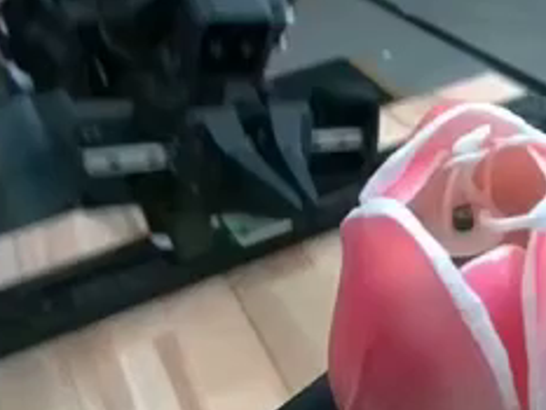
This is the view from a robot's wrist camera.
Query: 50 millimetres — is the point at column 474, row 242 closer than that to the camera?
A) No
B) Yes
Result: A
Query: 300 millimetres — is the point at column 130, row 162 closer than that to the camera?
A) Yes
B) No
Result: B
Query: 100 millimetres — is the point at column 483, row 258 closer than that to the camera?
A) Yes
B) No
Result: A
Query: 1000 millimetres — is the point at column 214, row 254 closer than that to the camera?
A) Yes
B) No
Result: A
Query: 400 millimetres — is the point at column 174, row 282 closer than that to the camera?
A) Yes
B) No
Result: B
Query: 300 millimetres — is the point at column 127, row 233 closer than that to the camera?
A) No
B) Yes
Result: A
